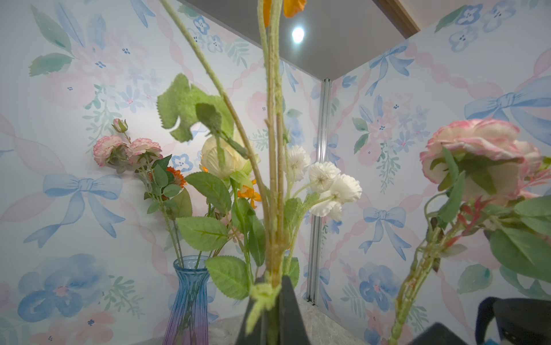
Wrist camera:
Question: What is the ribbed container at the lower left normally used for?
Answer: Holding cut or artificial flowers

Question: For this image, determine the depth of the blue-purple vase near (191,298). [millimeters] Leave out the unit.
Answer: 447

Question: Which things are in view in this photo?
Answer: Pink, white and orange flowers with green leaves, a vase, patterned walls and a ceiling light are in view.

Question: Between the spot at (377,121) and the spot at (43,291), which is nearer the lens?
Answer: spot at (43,291)

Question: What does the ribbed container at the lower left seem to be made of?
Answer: Glass or clear plastic

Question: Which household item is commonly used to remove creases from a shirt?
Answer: A clothes iron

